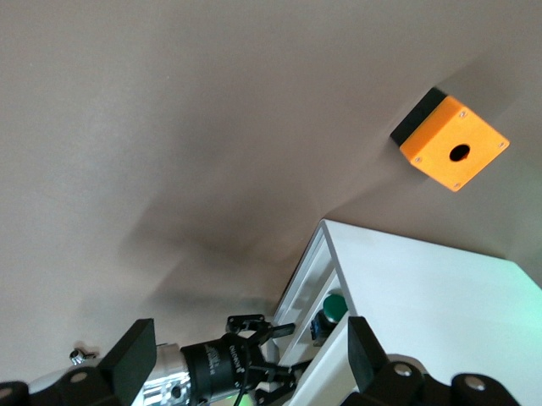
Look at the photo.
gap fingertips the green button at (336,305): 0.287 m
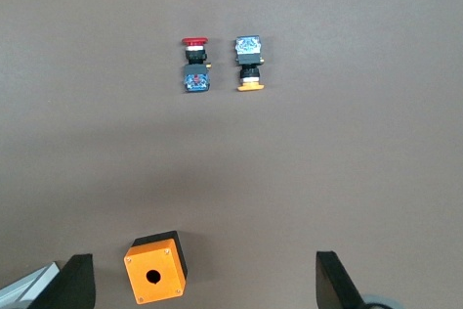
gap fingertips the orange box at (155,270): 0.440 m
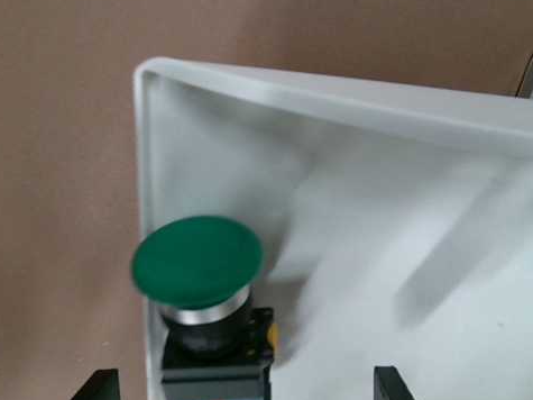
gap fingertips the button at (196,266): 0.062 m
